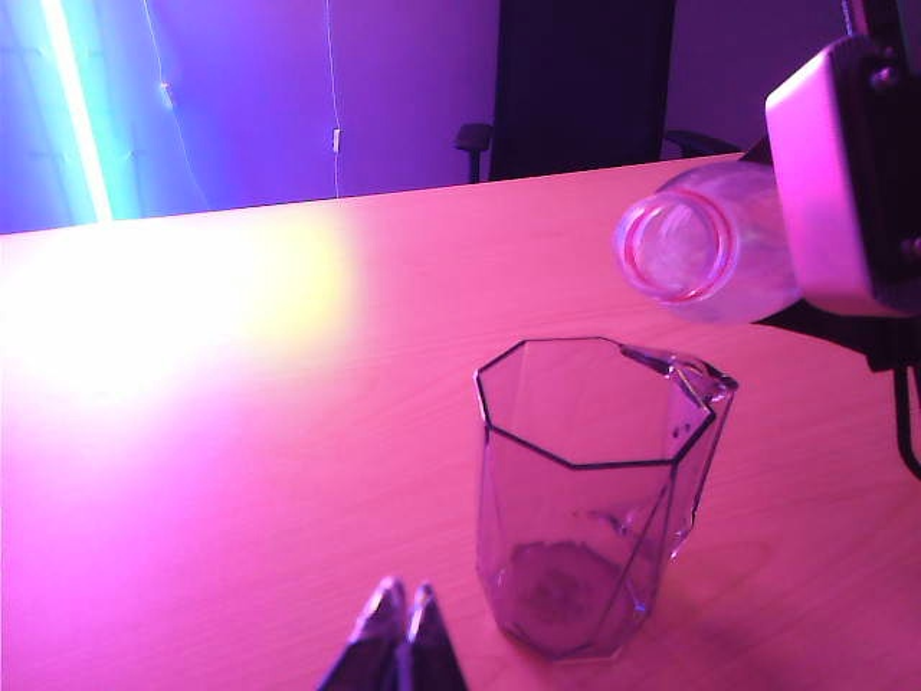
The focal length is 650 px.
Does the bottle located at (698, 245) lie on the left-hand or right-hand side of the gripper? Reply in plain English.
The answer is right.
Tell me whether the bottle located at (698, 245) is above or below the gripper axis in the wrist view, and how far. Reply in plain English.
Move 11 millimetres up.
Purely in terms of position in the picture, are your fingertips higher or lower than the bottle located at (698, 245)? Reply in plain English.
In the picture, the fingertips appear lower than the bottle located at (698, 245).
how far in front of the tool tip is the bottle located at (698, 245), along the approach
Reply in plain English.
Something like 123 millimetres.
